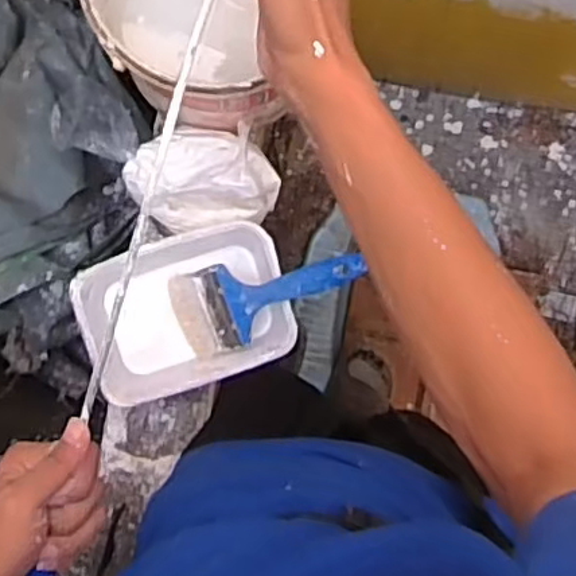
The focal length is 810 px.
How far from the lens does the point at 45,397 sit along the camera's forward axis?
1.184 meters

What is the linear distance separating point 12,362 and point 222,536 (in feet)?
2.139

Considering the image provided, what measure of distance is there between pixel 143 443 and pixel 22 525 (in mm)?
296

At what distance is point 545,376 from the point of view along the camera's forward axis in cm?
39.0

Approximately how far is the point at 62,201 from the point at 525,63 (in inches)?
30.59

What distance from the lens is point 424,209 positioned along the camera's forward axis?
40.3 cm

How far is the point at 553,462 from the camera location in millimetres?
389

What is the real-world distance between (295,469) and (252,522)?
0.099 metres

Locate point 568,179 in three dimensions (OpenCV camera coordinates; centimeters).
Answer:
(50.5, -19.5, 147.0)

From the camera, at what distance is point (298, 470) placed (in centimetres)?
59.8

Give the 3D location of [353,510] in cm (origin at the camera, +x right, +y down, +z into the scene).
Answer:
(4.3, 14.8, 53.5)

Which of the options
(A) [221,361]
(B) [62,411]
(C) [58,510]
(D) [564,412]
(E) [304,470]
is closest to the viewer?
(D) [564,412]

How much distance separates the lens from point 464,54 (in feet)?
4.406

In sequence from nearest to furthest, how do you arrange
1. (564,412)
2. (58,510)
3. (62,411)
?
(564,412), (58,510), (62,411)

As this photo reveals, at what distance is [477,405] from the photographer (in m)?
0.409

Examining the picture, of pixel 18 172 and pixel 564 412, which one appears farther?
pixel 18 172

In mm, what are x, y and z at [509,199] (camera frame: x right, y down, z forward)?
(399, -159, 1467)

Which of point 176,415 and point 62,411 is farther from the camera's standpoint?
point 62,411

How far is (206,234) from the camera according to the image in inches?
26.85

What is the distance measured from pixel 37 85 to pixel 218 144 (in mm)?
434

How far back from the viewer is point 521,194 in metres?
1.468

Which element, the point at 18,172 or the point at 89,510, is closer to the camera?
the point at 89,510

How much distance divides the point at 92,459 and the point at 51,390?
0.740 m
